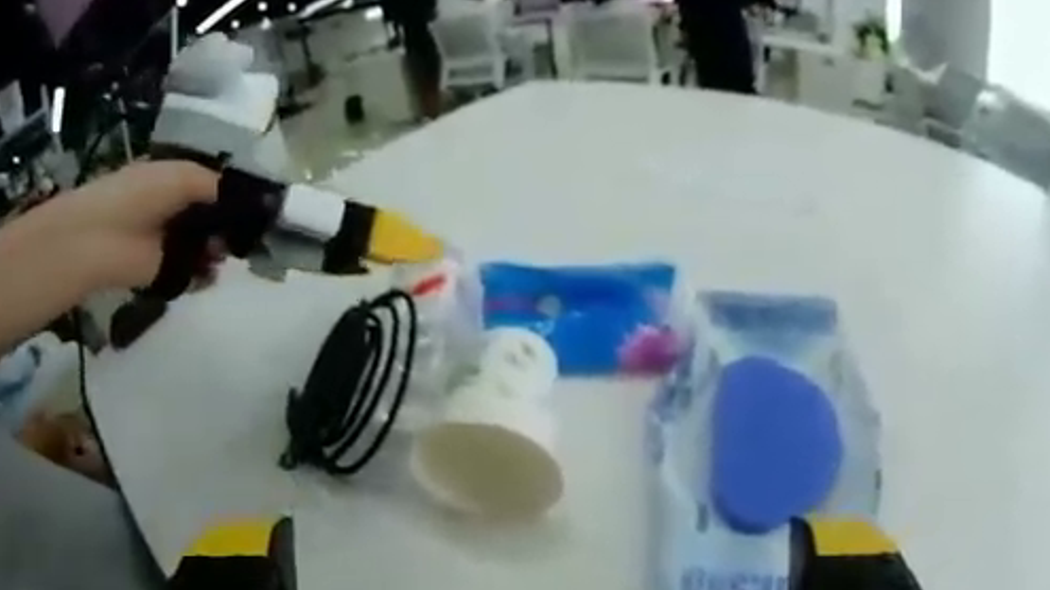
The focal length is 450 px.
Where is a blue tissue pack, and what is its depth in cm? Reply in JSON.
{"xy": [766, 378], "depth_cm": 23.6}
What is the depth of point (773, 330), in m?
0.26
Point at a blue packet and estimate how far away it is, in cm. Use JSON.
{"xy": [601, 315], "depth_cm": 29.0}
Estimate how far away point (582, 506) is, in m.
0.21
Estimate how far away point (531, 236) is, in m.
0.42
